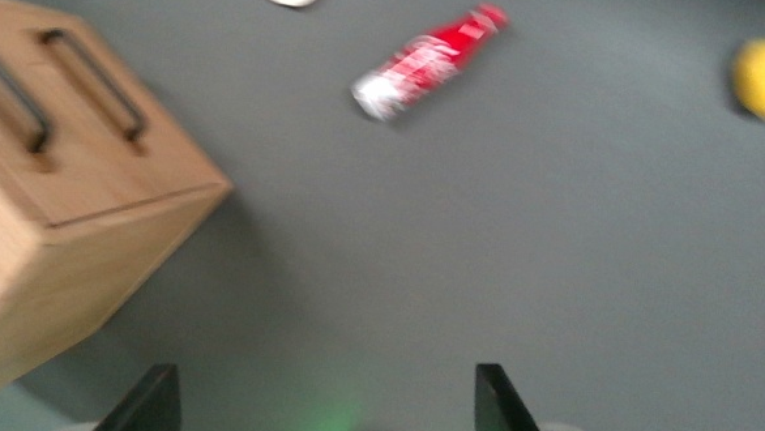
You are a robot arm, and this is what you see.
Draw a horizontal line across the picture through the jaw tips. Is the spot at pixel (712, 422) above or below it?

below

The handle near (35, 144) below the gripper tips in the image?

no

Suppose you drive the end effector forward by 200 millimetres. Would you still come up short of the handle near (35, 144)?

yes

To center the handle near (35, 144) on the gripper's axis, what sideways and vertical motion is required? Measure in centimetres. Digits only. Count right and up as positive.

[-28, 7]

